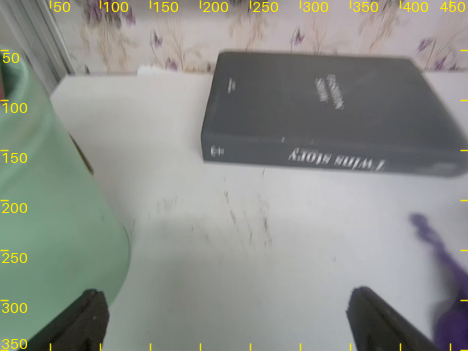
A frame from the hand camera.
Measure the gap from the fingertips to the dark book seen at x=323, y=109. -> roughly 0.240 m
